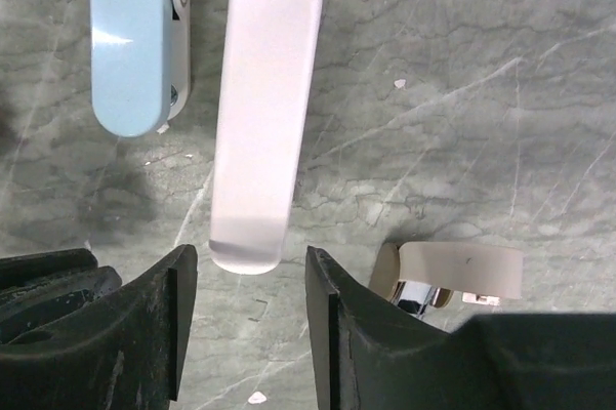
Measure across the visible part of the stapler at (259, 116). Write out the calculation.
Physical size ≈ 2.8 cm
Opposite edges: (218, 112), (305, 121)
Size in the image = √((305 - 218)² + (121 - 112)²) = 87 px
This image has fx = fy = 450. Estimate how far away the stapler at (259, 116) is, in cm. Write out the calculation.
Depth = focal length · physical size / size in the image = 450 · 2.8 / 87 = 14.5 cm
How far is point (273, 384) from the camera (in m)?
0.244
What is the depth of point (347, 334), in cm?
7.6
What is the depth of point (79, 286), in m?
0.154
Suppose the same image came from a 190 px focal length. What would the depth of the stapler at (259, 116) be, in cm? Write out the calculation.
Depth = focal length · physical size / size in the image = 190 · 2.8 / 87 = 6.1 cm
